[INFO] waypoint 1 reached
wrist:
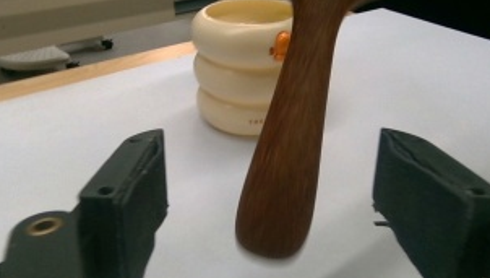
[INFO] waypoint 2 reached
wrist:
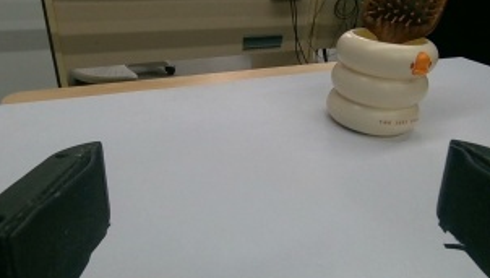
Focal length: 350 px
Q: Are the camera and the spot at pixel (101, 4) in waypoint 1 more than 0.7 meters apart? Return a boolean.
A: True
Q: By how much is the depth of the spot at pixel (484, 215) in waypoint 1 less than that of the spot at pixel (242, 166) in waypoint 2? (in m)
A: 0.253
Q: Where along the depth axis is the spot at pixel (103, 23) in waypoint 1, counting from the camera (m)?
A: 1.365
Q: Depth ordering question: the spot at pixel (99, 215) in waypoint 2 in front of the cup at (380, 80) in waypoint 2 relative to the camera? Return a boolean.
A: True
